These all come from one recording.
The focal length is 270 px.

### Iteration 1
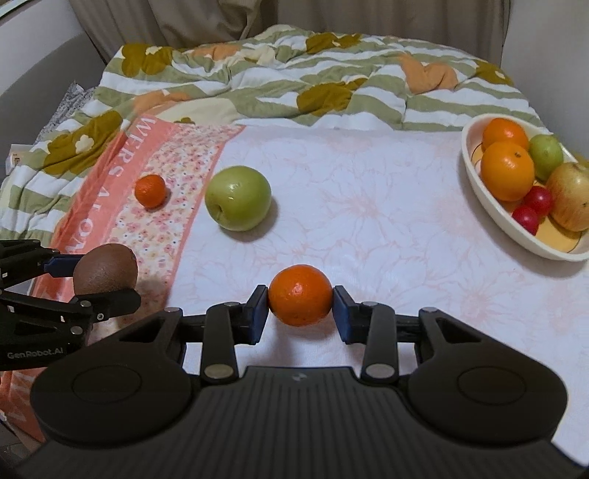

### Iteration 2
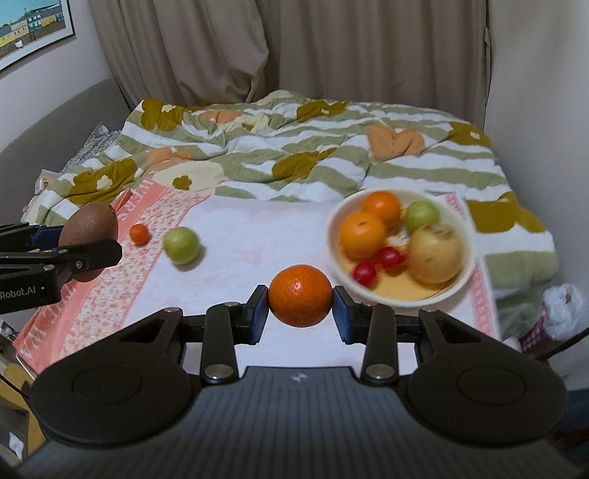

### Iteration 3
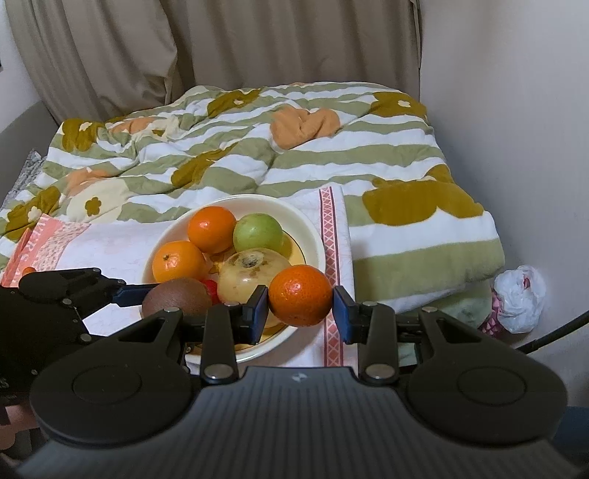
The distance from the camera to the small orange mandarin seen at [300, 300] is 12.8 cm.
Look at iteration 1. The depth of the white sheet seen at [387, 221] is 22.5 cm.
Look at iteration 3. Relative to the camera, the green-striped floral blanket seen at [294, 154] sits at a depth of 75.9 cm.
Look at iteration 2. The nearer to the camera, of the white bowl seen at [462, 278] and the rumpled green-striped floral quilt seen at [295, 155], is the white bowl.
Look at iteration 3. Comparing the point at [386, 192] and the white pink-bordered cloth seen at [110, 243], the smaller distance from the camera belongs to the white pink-bordered cloth seen at [110, 243].
